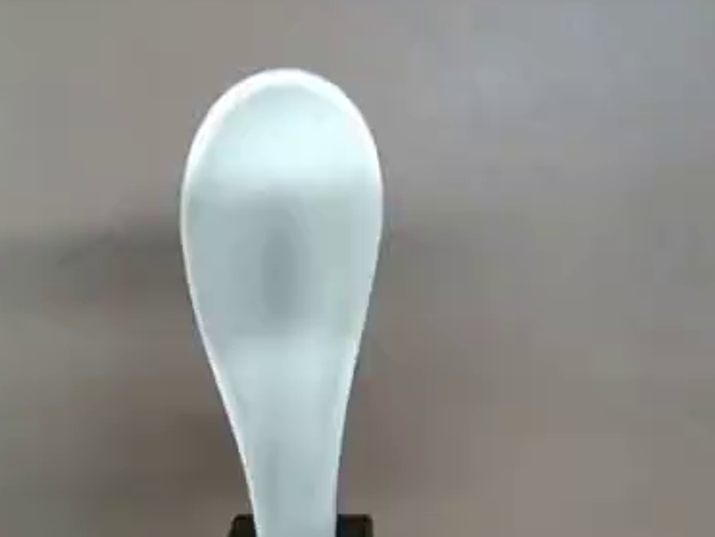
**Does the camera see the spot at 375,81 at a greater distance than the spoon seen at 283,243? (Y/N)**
Y

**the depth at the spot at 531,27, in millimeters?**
about 273 mm

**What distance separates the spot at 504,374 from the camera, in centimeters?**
about 29.2 cm

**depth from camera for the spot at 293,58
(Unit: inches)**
about 11.0 in

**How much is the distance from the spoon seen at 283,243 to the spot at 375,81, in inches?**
about 6.0 in

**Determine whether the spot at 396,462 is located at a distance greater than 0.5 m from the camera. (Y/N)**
N

